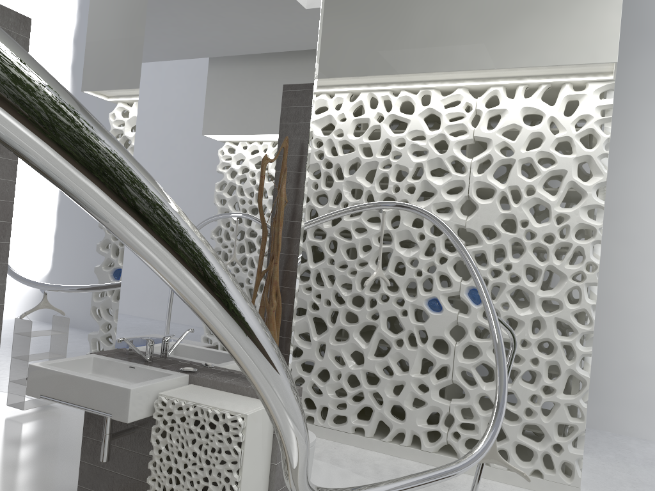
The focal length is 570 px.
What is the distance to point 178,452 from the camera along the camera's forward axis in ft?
8.84

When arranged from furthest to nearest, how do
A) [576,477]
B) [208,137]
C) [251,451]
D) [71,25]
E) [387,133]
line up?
[71,25], [387,133], [576,477], [208,137], [251,451]

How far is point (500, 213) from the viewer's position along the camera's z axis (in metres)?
4.49

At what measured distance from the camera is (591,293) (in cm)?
431

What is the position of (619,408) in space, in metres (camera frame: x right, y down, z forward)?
(3.13, 1.74, 6.07)

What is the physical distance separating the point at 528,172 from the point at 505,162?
44.7 inches

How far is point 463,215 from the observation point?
4655mm

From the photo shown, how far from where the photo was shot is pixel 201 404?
246 cm

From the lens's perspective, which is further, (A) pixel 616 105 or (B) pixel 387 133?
(A) pixel 616 105

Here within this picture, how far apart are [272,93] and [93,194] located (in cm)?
247

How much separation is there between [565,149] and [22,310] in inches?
366

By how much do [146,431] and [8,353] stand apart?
5.43 meters

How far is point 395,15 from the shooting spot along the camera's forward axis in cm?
452

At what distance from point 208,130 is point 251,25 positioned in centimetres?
58

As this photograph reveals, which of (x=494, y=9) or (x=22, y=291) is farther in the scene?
(x=22, y=291)

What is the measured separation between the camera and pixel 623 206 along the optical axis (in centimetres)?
615

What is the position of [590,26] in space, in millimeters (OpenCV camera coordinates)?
(1814, -1510, 3909)

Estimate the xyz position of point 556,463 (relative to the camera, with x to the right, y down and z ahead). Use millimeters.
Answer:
(1712, 1626, 4234)

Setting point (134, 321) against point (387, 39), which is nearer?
point (134, 321)

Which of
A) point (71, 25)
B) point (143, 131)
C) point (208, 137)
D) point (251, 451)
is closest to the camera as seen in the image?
point (251, 451)

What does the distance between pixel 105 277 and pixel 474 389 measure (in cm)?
409

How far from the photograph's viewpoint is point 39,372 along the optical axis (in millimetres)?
2665

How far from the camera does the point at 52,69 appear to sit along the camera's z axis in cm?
1009
